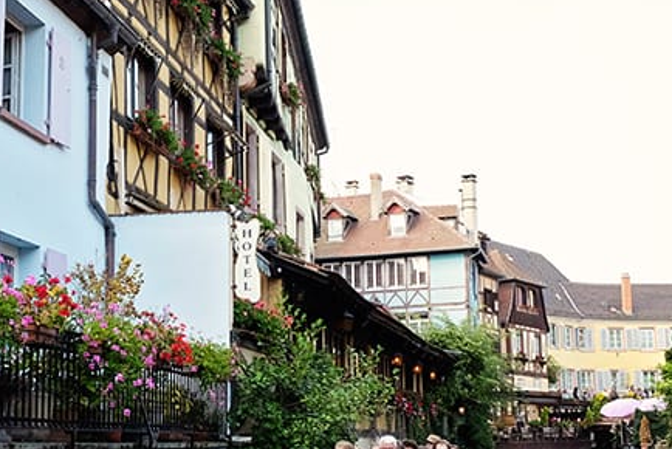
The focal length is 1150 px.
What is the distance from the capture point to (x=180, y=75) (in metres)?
20.0

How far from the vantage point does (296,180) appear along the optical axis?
104ft

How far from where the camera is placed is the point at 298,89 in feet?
102

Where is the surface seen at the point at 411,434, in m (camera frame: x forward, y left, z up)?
(34.79, -2.26, -6.33)

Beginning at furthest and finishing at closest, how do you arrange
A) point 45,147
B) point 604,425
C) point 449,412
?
1. point 604,425
2. point 449,412
3. point 45,147

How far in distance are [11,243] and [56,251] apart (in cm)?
81

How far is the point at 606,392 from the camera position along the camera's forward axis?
7947cm

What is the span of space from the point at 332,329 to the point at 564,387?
57917mm

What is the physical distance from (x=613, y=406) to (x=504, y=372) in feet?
28.9

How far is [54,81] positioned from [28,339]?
526 centimetres

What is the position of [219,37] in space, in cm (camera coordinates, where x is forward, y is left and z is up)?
(2277, 231, 368)

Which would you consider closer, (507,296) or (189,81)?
(189,81)

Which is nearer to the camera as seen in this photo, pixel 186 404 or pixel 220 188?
pixel 186 404

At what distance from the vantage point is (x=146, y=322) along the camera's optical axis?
1338cm

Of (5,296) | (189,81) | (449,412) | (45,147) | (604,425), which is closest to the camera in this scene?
(5,296)

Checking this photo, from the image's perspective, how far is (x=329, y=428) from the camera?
704 inches

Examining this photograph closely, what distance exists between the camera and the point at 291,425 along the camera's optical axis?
17.8 m

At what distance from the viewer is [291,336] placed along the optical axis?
1952cm

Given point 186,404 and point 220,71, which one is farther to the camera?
point 220,71

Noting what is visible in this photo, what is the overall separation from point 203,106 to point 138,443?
960 centimetres

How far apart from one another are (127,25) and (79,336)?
6.65 m

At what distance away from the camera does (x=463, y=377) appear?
141 feet

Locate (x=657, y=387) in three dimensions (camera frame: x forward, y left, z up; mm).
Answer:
(32704, -8917, -4561)
